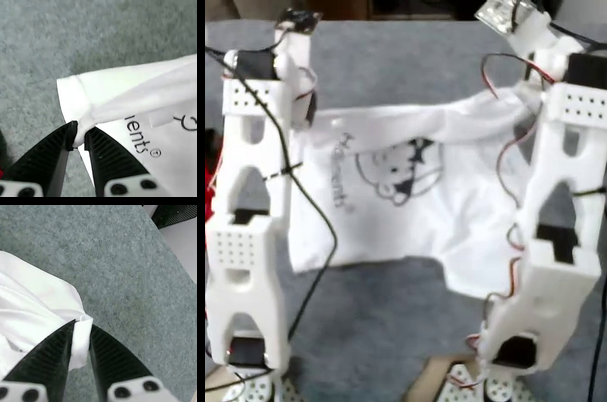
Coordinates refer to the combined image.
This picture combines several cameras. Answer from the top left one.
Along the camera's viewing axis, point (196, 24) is 18.6 cm out.
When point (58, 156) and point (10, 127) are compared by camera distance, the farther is point (10, 127).
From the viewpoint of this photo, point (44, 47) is 19.0 cm away.
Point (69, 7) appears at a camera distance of 18.3 cm.
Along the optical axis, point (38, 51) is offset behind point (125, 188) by 11.6 cm.
